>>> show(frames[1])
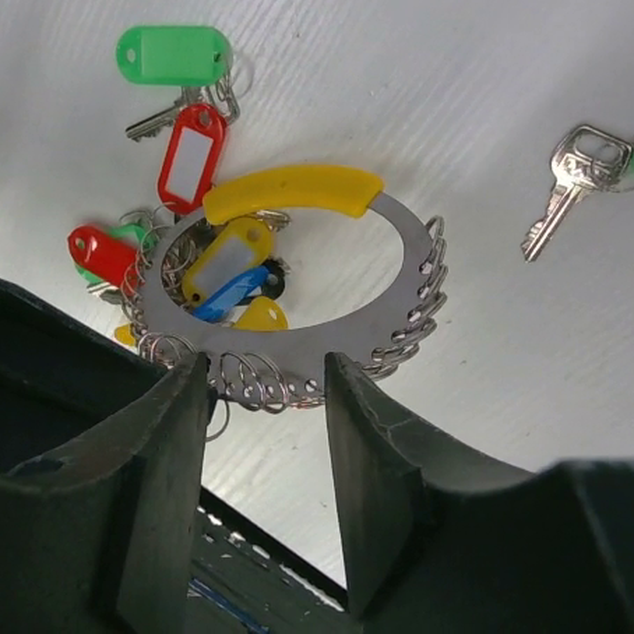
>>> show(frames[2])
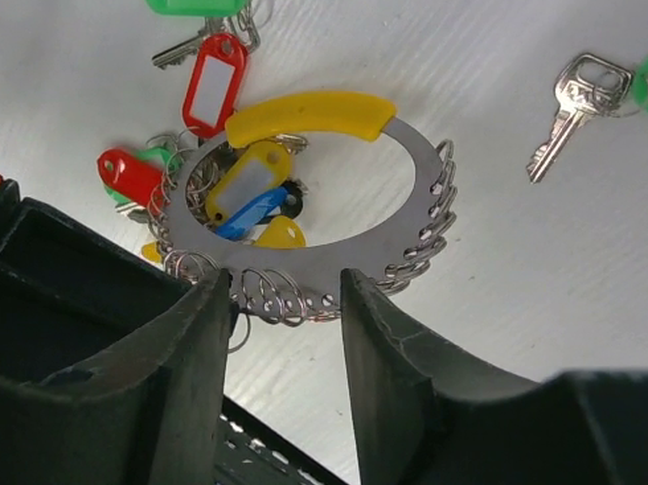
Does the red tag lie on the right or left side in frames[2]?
left
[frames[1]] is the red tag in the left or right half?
left
